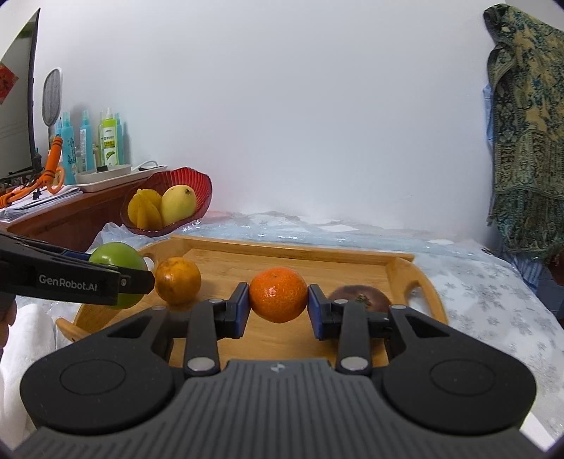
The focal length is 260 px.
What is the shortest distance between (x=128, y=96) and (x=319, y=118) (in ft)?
2.17

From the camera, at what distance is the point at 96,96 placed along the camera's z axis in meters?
0.76

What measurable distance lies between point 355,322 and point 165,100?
83.5cm

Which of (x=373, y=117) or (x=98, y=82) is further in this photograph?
(x=98, y=82)

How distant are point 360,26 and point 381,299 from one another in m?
0.64

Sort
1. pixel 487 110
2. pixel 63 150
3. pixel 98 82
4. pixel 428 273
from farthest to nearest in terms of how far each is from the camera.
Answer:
1. pixel 98 82
2. pixel 63 150
3. pixel 487 110
4. pixel 428 273

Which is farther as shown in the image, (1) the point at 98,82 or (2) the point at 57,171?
(1) the point at 98,82

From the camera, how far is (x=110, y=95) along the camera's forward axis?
0.74 m

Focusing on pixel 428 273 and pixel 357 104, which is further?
pixel 357 104

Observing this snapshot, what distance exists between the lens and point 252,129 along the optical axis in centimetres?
65.7

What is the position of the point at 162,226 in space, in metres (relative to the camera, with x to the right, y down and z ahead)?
(-0.234, 0.002, 0.486)

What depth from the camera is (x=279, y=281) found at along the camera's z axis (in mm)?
135

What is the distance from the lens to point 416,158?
565 millimetres

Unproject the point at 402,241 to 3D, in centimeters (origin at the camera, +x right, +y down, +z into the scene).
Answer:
(23.2, 3.0, 45.9)

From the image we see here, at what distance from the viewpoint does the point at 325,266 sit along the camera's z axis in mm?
349

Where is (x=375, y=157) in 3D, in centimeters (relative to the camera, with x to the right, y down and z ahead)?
(23.3, -16.5, 59.5)

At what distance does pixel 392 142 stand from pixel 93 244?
69.4 centimetres

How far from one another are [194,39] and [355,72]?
0.48 meters

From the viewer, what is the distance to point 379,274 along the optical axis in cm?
32.5

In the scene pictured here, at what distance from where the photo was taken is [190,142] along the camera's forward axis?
717 millimetres

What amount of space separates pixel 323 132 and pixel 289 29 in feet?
0.98

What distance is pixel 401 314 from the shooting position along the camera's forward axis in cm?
8.3

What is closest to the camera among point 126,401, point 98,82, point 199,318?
point 126,401
